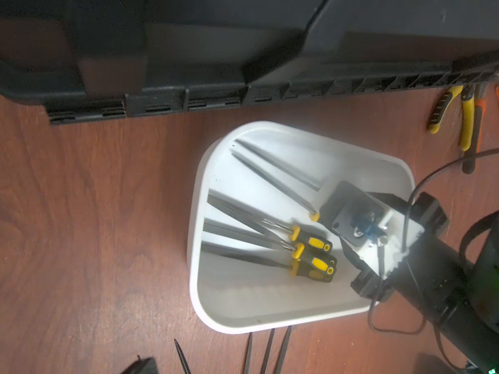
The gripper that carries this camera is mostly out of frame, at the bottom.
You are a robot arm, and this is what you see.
How far to go forward till I'm level with the black toolbox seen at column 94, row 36?
0.019 m

How far must the arm move sideways so the gripper is aligned with the black toolbox?
left: 0.049 m

Tell me the sideways offset of the white storage box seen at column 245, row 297 relative to the end effector.
left: 0.041 m

